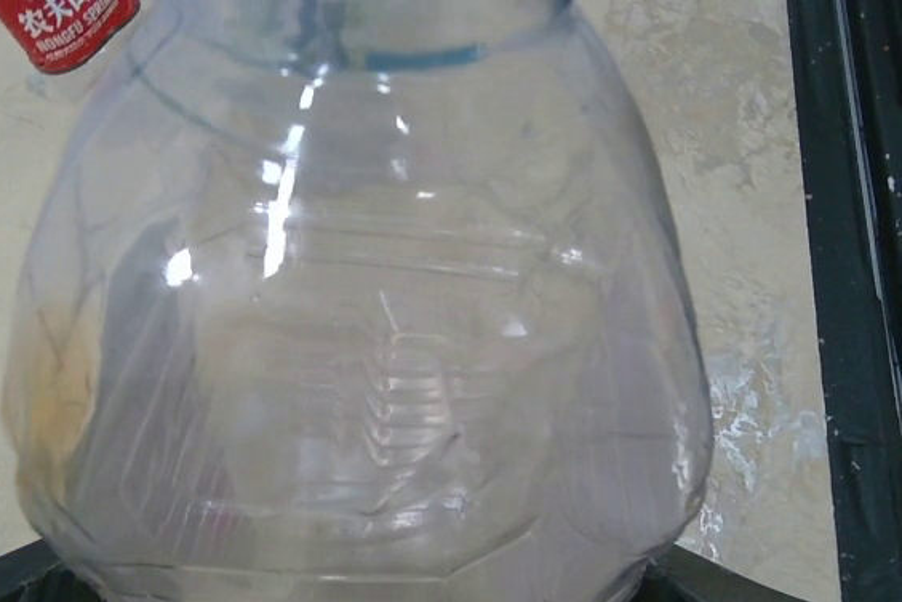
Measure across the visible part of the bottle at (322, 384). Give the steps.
True size ≈ 32.7 cm
Edge pixels: (5, 384), (704, 384)
Size in pixels = 704 - 5 = 699 px
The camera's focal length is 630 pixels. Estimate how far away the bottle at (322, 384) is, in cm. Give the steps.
Depth = focal length * true size / size in pixels = 630 * 32.7 / 699 = 29.5 cm
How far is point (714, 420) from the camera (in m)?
0.253
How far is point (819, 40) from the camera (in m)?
0.331
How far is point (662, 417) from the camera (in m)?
0.256
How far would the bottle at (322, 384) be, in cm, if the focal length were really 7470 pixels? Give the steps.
Depth = focal length * true size / size in pixels = 7470 * 32.7 / 699 = 349.5 cm
